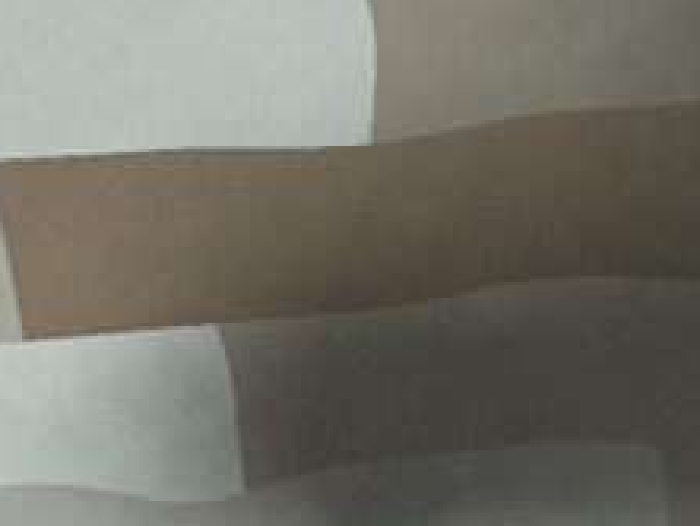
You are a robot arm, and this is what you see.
| distance from camera to point (562, 77) | 0.152m |
| point (20, 289) distance from lens | 0.158m |
| depth at point (565, 277) | 0.166m |
| range point (562, 77) to point (197, 153) | 0.049m |
